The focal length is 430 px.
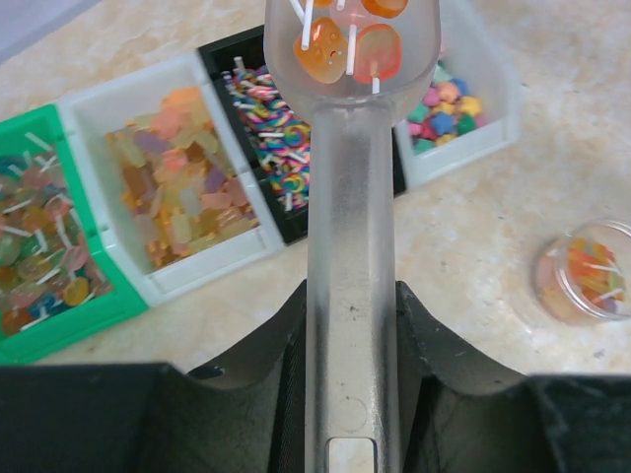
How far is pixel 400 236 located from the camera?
39.7 cm

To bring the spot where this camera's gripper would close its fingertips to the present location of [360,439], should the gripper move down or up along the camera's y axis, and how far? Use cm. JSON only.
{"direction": "down", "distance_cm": 3.2}

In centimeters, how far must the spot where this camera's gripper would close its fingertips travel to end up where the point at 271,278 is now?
25.1

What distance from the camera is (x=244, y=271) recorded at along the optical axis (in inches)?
15.65

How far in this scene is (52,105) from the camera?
1.200 feet

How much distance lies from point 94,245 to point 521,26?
0.483 meters

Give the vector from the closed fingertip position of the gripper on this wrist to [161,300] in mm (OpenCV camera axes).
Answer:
(-140, 33, 214)

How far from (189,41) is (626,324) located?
0.523 metres

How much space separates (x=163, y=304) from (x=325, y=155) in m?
0.311

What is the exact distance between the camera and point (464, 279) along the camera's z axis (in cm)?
38.1

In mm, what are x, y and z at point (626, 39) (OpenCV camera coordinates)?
(351, -222, 446)

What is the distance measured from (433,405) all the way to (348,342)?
0.163 ft

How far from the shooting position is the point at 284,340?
94 mm

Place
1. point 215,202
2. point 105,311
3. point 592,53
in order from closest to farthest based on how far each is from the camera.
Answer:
1. point 105,311
2. point 215,202
3. point 592,53

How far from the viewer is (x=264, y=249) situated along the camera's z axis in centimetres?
36.8

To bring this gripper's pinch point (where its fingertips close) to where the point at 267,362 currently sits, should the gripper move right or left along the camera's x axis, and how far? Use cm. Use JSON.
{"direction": "left", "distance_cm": 2.3}

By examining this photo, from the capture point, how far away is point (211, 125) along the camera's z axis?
1.327 feet

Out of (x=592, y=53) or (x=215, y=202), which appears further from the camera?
(x=592, y=53)

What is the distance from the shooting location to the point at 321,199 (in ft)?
0.410

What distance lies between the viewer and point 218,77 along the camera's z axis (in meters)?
0.366

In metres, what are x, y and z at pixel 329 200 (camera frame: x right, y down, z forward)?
(0.004, -0.010, 0.124)

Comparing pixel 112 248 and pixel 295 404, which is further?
pixel 112 248

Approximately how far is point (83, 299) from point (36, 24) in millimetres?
332

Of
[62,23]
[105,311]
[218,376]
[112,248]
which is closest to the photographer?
[218,376]

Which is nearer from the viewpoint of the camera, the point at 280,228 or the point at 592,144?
the point at 280,228

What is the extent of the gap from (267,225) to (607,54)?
42.0 cm

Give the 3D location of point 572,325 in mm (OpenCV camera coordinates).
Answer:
(231, 81, 362)
